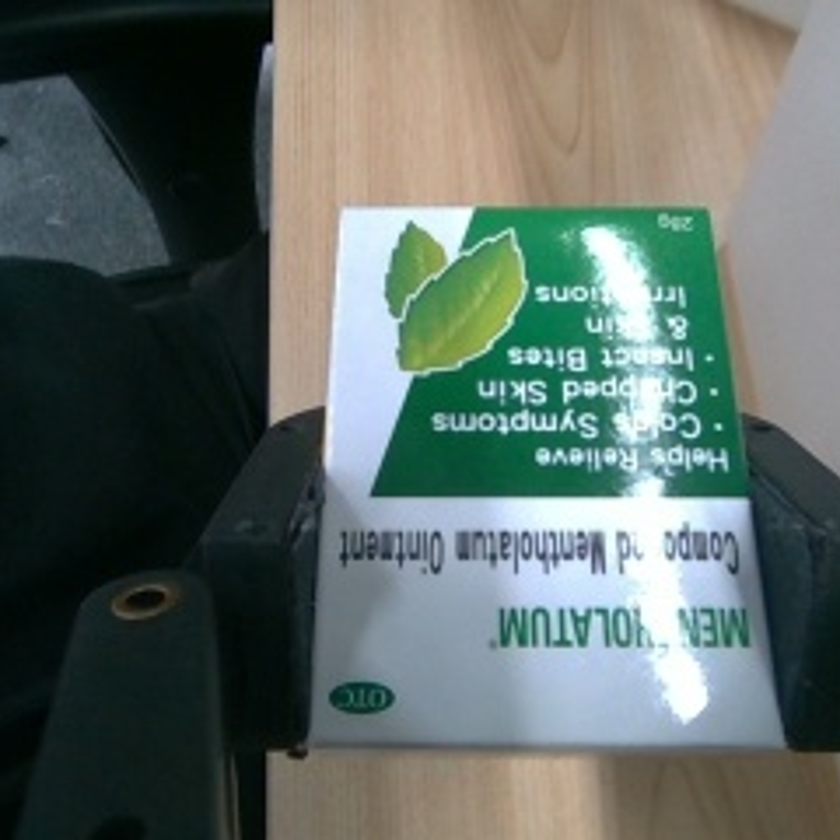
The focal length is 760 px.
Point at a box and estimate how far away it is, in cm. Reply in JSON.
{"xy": [540, 610], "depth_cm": 8.3}
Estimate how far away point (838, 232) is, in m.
0.163
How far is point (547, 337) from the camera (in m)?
0.095
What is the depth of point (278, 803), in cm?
18.8
